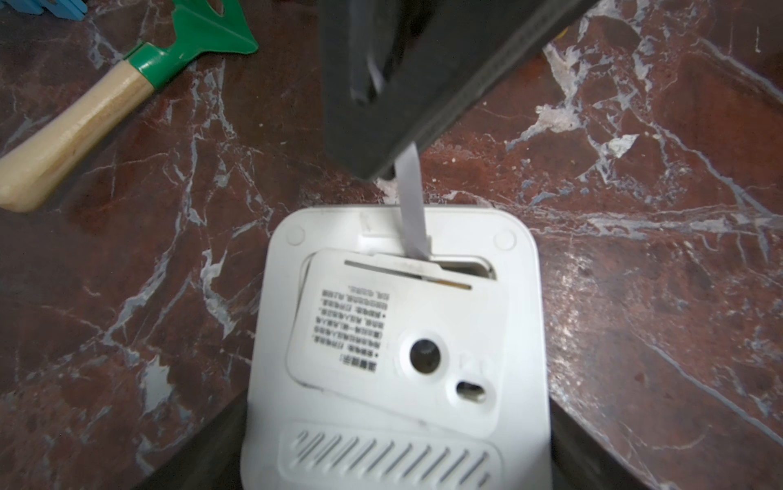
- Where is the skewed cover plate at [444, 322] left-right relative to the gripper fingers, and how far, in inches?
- Right by 0.6 inches
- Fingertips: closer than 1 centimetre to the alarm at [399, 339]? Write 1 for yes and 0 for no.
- 0
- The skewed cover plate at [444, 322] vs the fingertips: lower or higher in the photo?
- Higher
